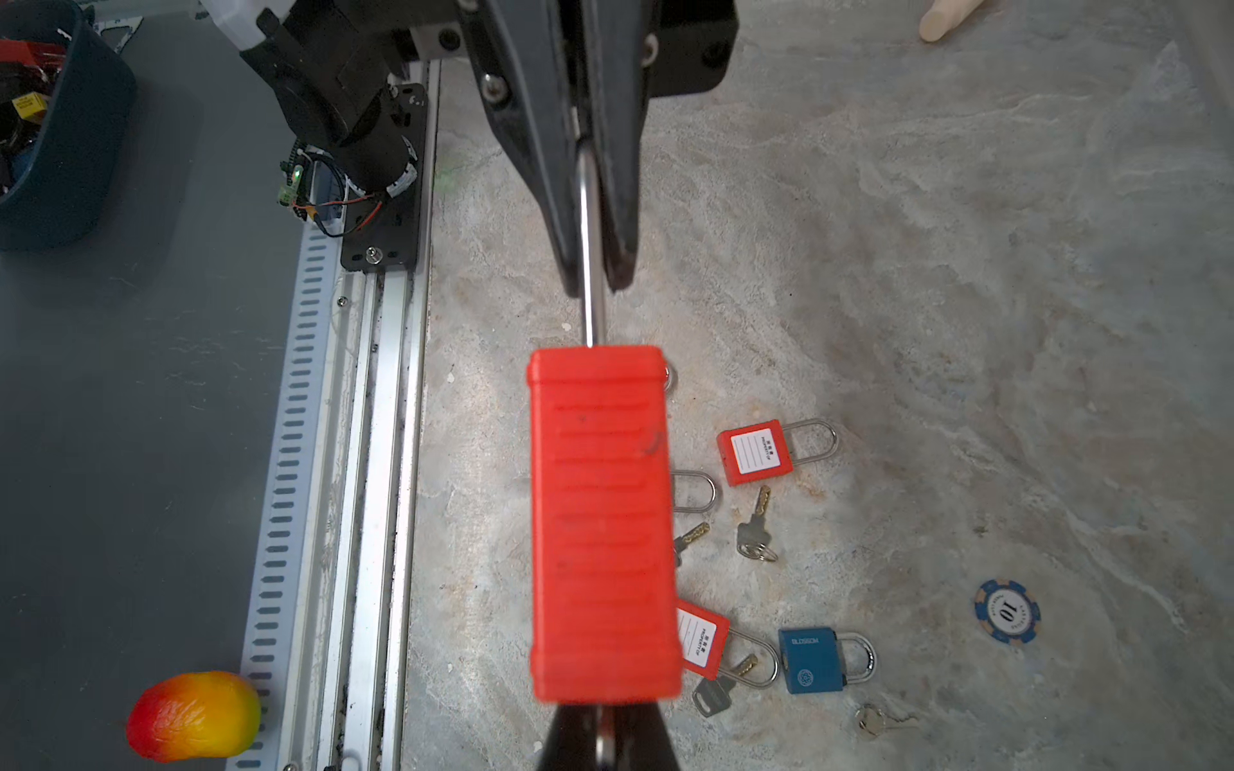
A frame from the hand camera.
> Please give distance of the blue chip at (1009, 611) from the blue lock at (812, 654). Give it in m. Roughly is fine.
Just about 0.14 meters.
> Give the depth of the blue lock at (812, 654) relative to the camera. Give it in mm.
It's 297 millimeters away.
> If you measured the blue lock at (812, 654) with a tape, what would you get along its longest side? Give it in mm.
I'd guess 65 millimeters.
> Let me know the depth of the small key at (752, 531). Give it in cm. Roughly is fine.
33 centimeters.
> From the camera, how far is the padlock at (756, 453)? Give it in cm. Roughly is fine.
It's roughly 33 centimeters from the lens.
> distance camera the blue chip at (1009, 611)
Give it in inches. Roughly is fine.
Estimated at 12 inches.
